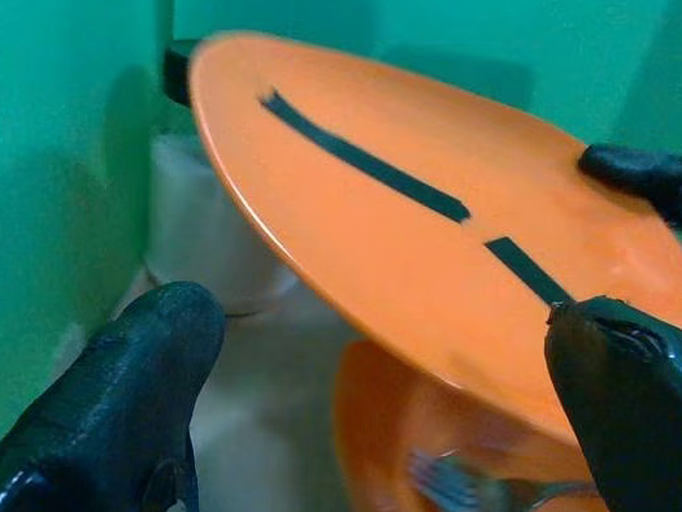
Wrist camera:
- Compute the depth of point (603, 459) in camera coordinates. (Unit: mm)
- 81 millimetres
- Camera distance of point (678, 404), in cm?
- 6.7 centimetres
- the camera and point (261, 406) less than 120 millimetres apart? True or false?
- False
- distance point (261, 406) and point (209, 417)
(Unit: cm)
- 2.9 centimetres
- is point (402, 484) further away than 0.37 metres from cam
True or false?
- False
